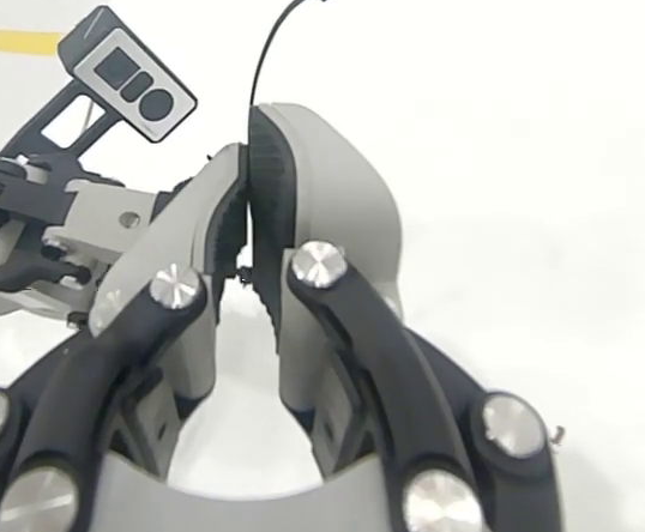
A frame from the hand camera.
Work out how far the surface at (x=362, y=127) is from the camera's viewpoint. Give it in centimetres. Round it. 36
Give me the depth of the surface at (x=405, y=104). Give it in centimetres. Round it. 35
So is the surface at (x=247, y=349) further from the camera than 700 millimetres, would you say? no
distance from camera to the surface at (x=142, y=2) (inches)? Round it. 19
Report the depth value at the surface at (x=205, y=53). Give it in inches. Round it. 17
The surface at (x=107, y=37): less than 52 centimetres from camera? yes
